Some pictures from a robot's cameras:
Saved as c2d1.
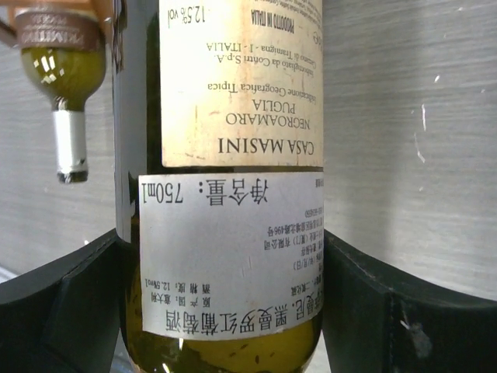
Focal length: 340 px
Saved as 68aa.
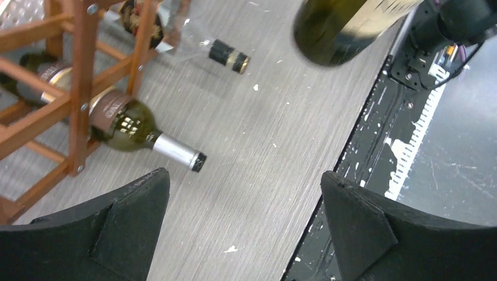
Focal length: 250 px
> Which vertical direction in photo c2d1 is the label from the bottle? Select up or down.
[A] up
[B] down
B
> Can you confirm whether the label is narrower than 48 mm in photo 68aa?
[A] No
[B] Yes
B
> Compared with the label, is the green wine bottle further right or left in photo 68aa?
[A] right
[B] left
A
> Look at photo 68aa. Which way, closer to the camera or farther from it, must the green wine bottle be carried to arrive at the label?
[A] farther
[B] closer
A
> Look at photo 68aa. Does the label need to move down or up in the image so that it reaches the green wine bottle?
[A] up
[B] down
A
